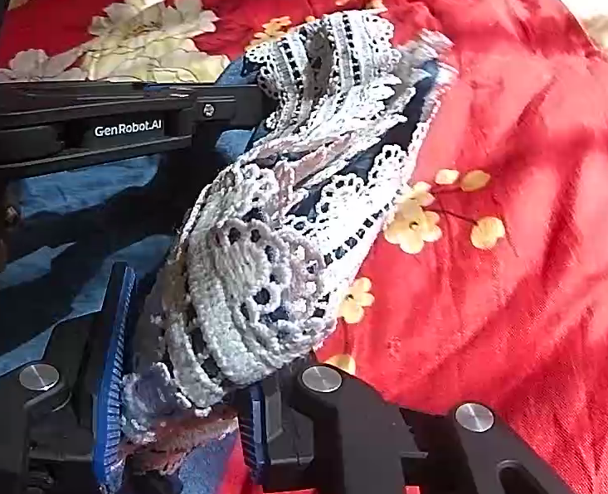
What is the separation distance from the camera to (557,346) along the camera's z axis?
18.3cm

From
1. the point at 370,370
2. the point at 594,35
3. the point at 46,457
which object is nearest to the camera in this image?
the point at 46,457

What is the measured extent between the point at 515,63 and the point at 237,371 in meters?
0.290

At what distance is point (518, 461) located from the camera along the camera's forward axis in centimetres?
6.9

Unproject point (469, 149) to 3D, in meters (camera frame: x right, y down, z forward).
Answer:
(0.092, -0.049, 0.265)

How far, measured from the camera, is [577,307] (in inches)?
7.49

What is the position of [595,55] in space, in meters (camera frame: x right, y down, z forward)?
(0.208, -0.114, 0.291)

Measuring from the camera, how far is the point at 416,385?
7.67 inches

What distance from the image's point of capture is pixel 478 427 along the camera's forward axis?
0.077m

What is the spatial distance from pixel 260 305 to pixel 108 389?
0.030 m

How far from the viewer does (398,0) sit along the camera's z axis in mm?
371

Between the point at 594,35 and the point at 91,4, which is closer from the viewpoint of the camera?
the point at 594,35

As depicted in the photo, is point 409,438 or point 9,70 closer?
point 409,438

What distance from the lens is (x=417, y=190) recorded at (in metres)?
0.259

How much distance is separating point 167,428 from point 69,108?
0.297 feet

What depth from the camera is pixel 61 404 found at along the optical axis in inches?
3.03

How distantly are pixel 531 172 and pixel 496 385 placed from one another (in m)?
0.109
